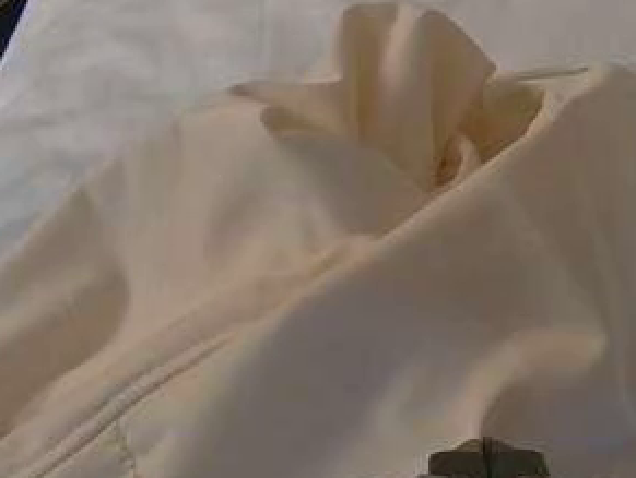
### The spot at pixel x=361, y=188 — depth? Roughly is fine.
~28 cm

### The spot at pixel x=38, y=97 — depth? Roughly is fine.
~78 cm

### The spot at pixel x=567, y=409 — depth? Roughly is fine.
~22 cm

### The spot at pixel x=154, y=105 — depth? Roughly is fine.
~64 cm

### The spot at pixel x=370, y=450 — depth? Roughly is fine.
~24 cm

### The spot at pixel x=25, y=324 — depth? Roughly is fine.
~36 cm

